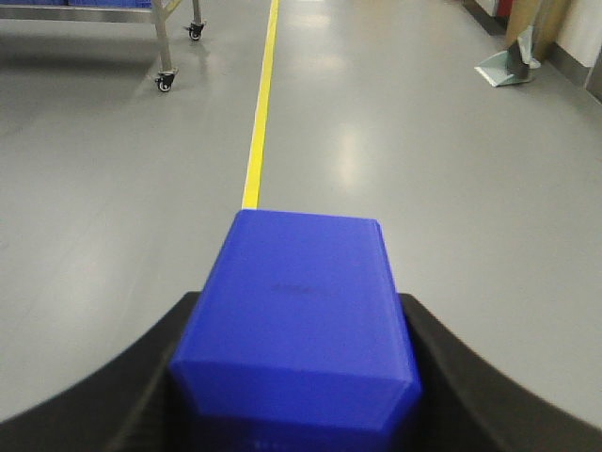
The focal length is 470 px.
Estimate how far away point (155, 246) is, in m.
1.545
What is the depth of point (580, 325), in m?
1.356
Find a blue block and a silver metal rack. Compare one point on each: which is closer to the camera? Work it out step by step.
Blue block: at (293, 358), depth ≈ 8.5 cm
Silver metal rack: at (155, 14), depth ≈ 217.0 cm
Compare the depths: 8.5 < 217.0
Closer to the camera: blue block
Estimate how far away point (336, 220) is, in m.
0.135
